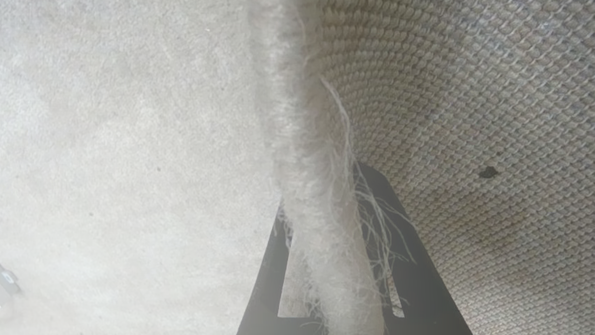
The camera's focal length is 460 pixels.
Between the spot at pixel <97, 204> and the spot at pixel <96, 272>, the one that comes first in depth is the spot at pixel <97, 204>.
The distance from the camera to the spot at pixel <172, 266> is 44.4 centimeters.
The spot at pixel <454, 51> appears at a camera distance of 18.9 centimeters.
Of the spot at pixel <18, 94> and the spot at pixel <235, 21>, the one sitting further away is the spot at pixel <18, 94>.
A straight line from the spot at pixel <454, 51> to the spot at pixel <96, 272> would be 44.3 centimeters long.
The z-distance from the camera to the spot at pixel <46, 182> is 41.3 centimeters.
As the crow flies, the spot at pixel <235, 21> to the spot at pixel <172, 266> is 26.7 centimeters.
